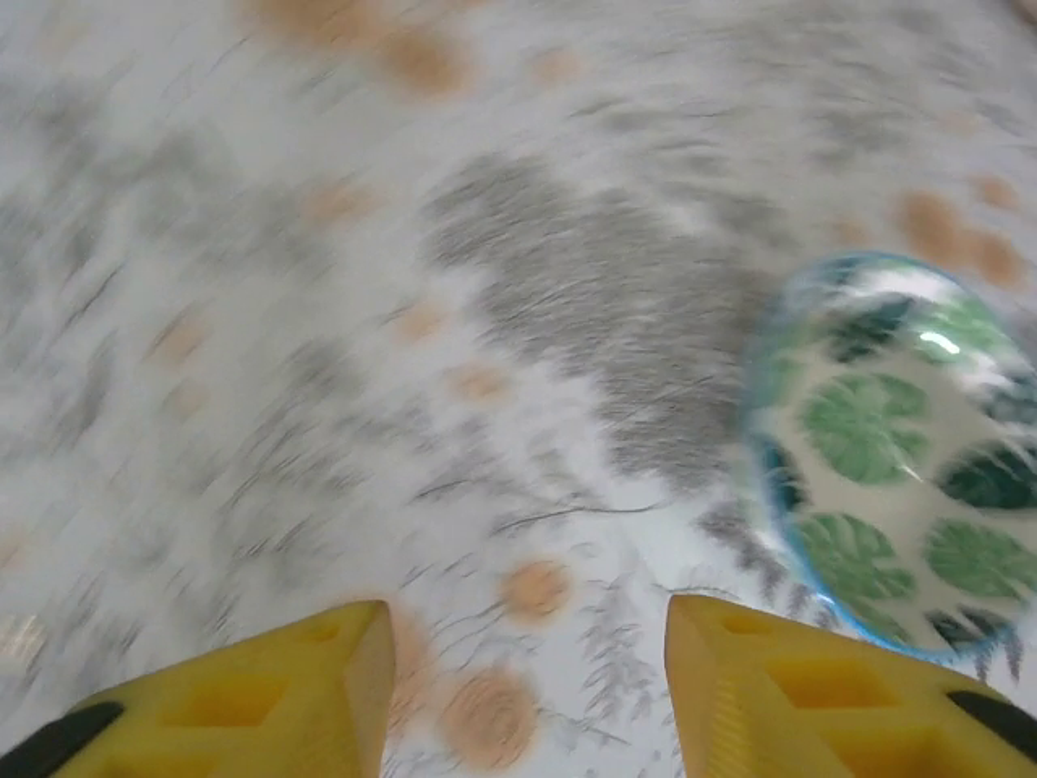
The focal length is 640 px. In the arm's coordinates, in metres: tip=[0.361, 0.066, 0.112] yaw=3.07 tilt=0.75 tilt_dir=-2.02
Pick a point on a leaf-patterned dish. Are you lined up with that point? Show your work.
Leaf-patterned dish: pixel (882, 470)
Going straight down, the gripper lands at: (416, 591)
Error right in the image ~ 0.167 m
Error up in the image ~ 0.037 m
Image right, in the arm's axes = (cos(yaw), sin(yaw)) = (cos(3.07), sin(3.07)) = (-0.997, 0.072)
Image up, in the arm's axes = (-sin(yaw), cos(yaw)) = (-0.072, -0.997)
Move = error right * image right + error up * image up = 0.167 * (-0.997, 0.072) + 0.037 * (-0.072, -0.997) = (-0.169, -0.025) m
New position = tip + move = (0.361, 0.066) + (-0.169, -0.025) = (0.192, 0.041) m
Length of the move = sqrt((-0.169)**2 + (-0.025)**2) = 0.171 m
Lined up (within 0.02 m)? 0.171 >= 0.02, so no
